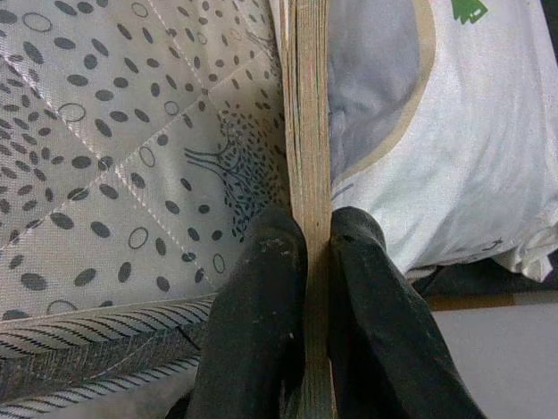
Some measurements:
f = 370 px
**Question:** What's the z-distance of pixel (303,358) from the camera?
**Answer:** about 6.5cm

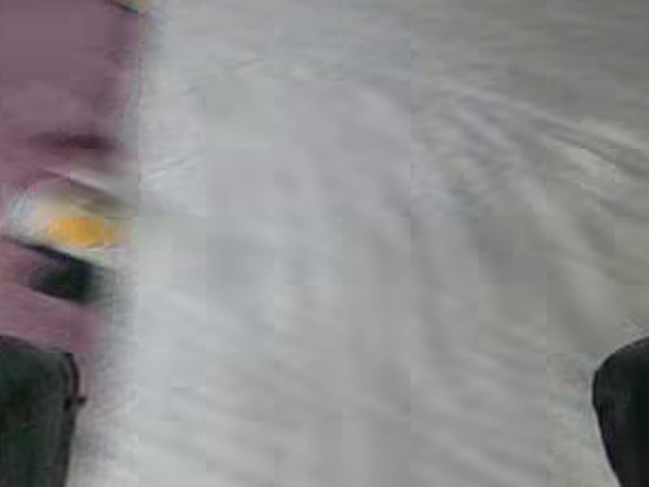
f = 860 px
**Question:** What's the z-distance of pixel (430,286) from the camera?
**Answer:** about 55.8cm

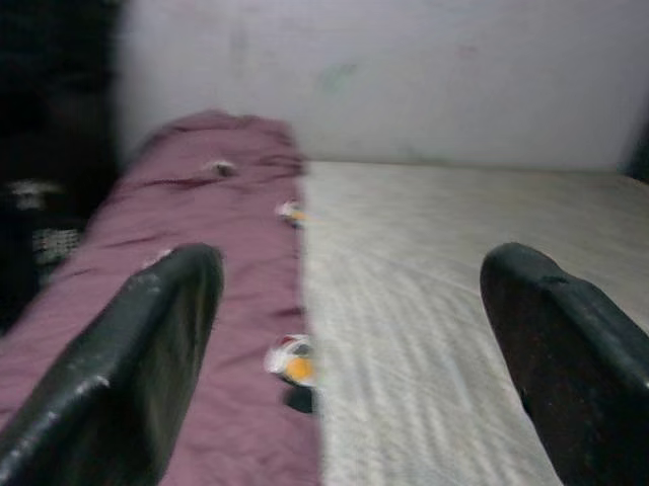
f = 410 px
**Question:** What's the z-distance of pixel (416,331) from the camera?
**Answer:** about 68.5cm

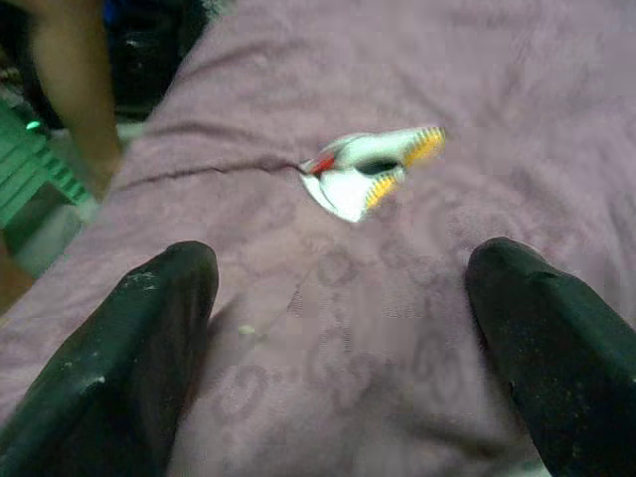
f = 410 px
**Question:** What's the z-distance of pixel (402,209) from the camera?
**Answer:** about 13.3cm

